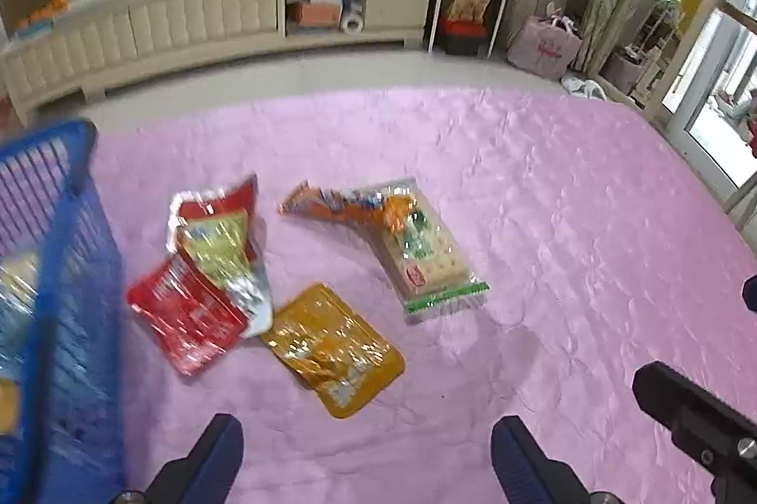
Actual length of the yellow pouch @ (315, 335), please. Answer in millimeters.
85
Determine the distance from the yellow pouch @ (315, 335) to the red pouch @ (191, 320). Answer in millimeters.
85
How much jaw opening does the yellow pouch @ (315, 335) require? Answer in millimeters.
56
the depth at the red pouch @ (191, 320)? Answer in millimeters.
260
